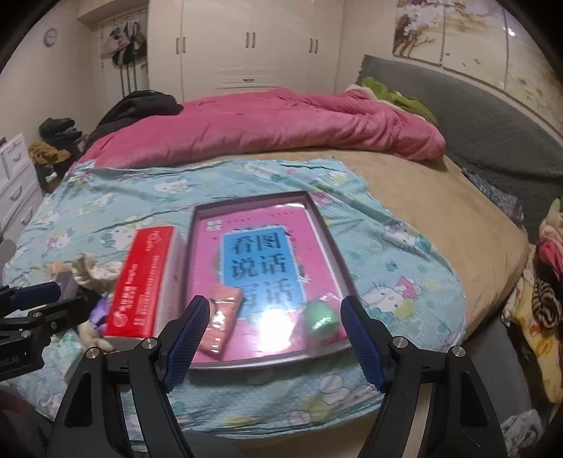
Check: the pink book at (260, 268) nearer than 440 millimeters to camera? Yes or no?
Yes.
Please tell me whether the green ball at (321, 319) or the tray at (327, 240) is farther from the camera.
The tray.
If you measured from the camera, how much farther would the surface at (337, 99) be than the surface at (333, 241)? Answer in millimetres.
Approximately 840 millimeters.
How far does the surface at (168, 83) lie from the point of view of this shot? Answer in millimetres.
Approximately 1770 millimeters.
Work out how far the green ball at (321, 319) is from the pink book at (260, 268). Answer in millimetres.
Approximately 135 millimeters.
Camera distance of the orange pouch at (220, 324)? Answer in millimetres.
Approximately 248 millimeters.
